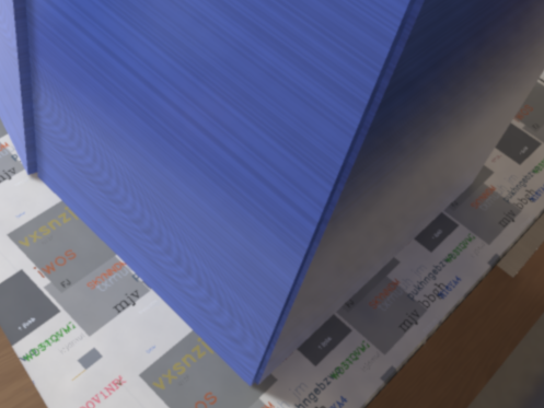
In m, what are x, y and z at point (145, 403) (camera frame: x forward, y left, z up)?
(0.573, 0.098, -0.154)

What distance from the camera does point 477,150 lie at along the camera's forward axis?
0.676 metres

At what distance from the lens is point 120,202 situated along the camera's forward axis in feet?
1.935

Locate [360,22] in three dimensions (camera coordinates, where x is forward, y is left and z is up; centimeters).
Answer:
(33.0, -3.9, 8.1)

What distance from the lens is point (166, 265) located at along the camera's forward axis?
59.1 cm

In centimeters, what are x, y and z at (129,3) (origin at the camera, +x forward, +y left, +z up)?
(44.1, 8.6, 12.2)

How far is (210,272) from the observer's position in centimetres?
54.7

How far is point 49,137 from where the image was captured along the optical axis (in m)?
0.619

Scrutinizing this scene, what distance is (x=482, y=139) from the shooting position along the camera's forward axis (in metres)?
0.655

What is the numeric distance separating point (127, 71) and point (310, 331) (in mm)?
273

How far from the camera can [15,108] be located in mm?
634

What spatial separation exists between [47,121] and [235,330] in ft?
0.766

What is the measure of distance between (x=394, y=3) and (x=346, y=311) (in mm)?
392

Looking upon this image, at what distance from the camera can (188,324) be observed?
0.620 m

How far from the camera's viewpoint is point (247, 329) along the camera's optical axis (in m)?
0.553

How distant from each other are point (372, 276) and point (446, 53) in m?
0.332
